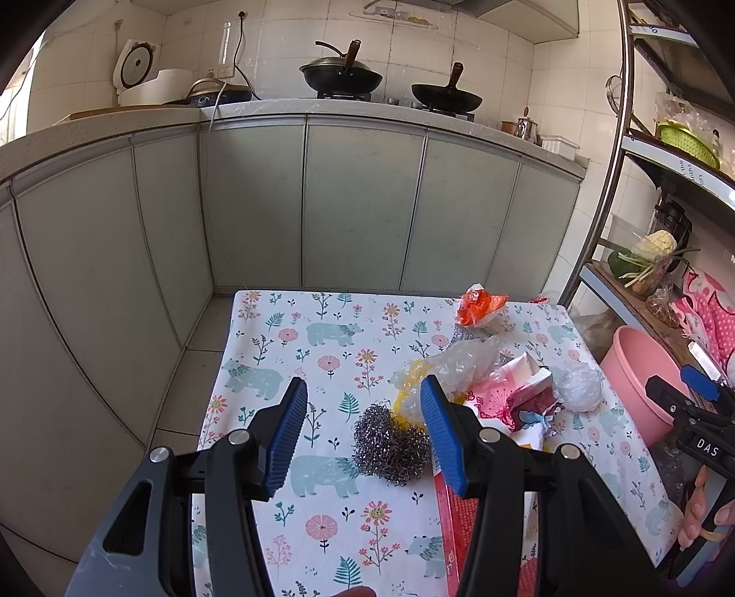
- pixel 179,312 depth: 769 mm
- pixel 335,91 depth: 847 mm
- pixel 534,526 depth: 156 mm
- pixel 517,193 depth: 931 mm
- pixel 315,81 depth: 802 mm
